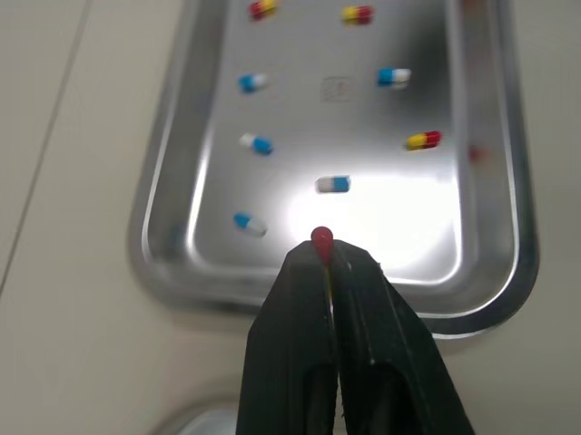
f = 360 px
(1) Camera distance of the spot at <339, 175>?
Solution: 21.9cm
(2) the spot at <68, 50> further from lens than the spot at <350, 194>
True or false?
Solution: true
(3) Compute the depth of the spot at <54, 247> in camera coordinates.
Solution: 23.2cm
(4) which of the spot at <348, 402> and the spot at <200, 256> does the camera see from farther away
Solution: the spot at <200, 256>
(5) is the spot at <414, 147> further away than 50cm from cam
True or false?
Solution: false
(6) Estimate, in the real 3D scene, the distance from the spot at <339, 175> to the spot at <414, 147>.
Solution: 4.9cm
